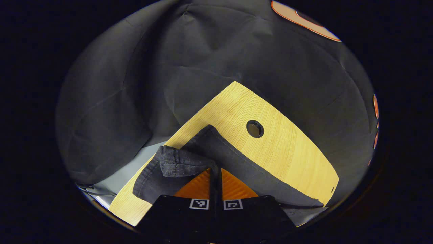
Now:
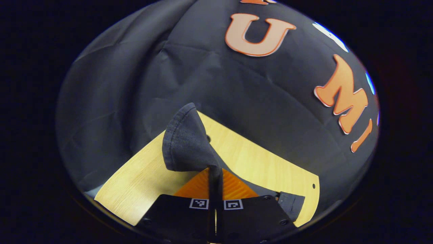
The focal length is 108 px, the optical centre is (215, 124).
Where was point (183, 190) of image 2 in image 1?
on the gripper
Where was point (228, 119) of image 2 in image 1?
[277, 98]
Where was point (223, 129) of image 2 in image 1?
[271, 111]
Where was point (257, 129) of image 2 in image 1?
[308, 118]
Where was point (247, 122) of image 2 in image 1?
[300, 107]
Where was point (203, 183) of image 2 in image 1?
on the gripper
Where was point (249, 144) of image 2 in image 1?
[297, 135]
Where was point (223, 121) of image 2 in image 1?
[269, 100]
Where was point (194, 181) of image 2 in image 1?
on the gripper
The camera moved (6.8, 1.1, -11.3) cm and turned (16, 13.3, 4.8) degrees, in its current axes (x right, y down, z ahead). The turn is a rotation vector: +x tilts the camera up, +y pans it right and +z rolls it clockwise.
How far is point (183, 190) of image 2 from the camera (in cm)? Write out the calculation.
In image 1: it moves with the camera, so can't triangulate
Estimated depth ≈ 8.5 cm
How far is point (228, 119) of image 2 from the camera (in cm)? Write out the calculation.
In image 1: (277, 98)
Lens distortion: too large to triangulate
Estimated depth ≈ 49.3 cm
